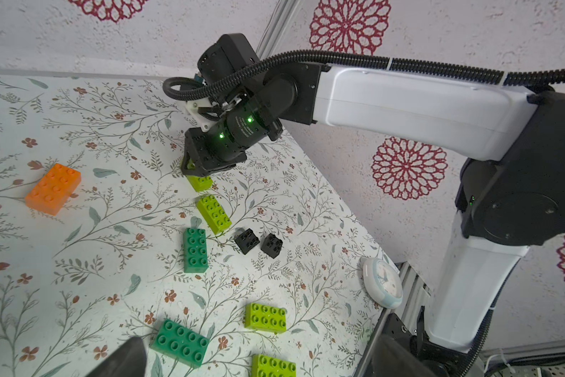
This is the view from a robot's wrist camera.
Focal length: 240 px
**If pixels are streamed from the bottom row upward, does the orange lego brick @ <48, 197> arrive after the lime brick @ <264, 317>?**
Yes

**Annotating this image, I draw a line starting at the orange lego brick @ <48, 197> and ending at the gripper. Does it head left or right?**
Right

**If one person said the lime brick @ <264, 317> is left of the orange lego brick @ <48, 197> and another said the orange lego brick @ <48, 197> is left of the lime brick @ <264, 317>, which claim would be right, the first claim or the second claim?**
The second claim

